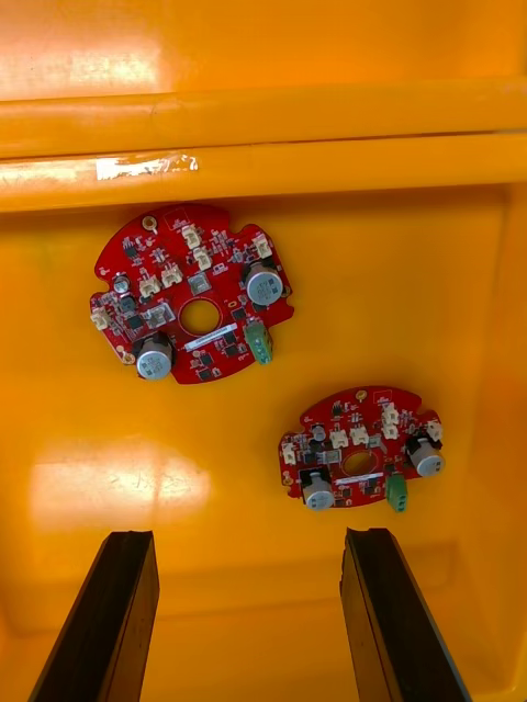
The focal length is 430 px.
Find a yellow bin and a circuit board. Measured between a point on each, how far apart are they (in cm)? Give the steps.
Yellow bin: at (392, 179), depth ≈ 13.9 cm
Circuit board: at (148, 274), depth ≈ 19.5 cm
Gap in the image plane ≈ 9.5 cm
Depth gap = 19.5 - 13.9 = 5.6 cm
Total distance = √(gap in the image plane² + depth gap²) = √(9.5² + 5.6²) = 11.0 cm
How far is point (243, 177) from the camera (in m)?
0.135
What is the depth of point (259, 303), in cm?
19.1
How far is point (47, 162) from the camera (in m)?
0.130
